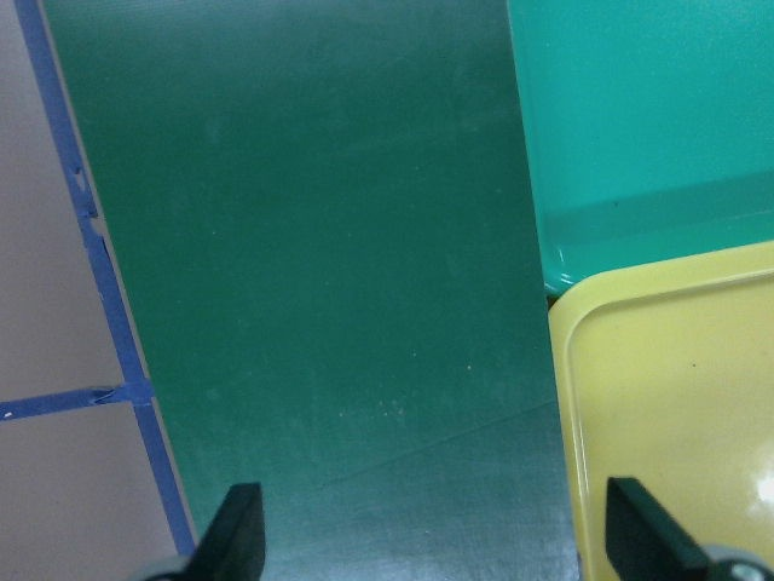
In the end effector's own frame, reaching the yellow tray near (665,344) takes a move of 128 mm to the right, 16 mm up and 129 mm forward.
